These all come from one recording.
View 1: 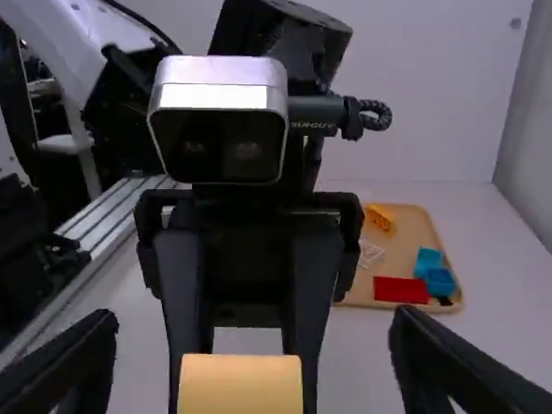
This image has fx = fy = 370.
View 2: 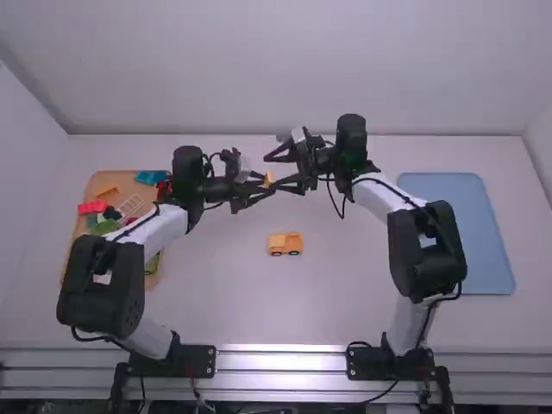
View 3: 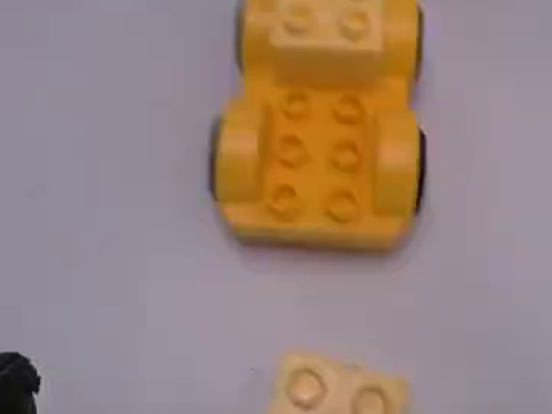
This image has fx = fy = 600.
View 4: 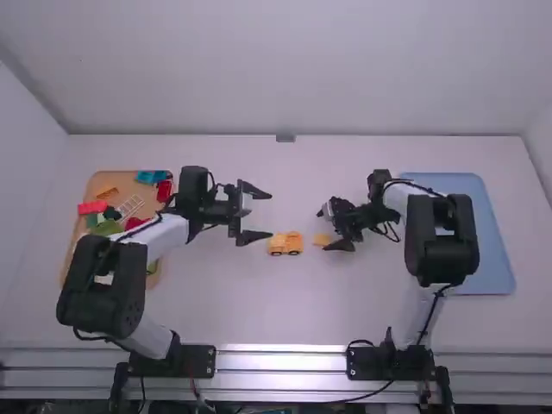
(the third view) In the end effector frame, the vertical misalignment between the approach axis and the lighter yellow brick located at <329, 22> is 1.3 inches up.
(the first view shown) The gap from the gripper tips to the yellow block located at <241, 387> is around 0.6 inches.
